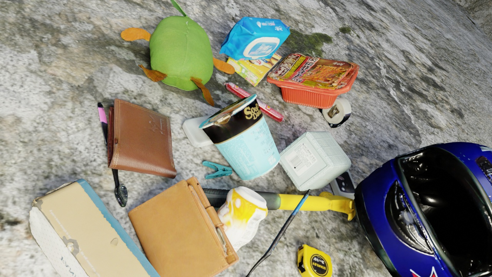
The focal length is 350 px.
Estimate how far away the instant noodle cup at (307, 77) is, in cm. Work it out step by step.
Edges: (267, 75), (350, 89)
Real size ≈ 19.5 cm
Size in pixels = √((350 − 267)² + (89 − 75)²) = 84 px
Depth = focal length × real size / size in pixels = 350 × 19.5 / 84 = 81.2 cm
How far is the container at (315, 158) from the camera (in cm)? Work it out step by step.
Edges: (289, 177), (337, 142)
Real size ≈ 10.9 cm
Size in pixels = √((337 − 289)² + (177 − 142)²) = 59 px
Depth = focal length × real size / size in pixels = 350 × 10.9 / 59 = 64.7 cm
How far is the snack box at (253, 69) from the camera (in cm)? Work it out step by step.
Edges: (227, 59), (280, 59)
Real size ≈ 12.7 cm
Size in pixels = 280 − 227 = 53 px
Depth = focal length × real size / size in pixels = 350 × 12.7 / 53 = 83.9 cm
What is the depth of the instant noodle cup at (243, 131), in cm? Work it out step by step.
Edges: (225, 107), (262, 174)
Real size ≈ 13.1 cm
Size in pixels = √((262 − 225)² + (174 − 107)²) = 77 px
Depth = focal length × real size / size in pixels = 350 × 13.1 / 77 = 59.5 cm
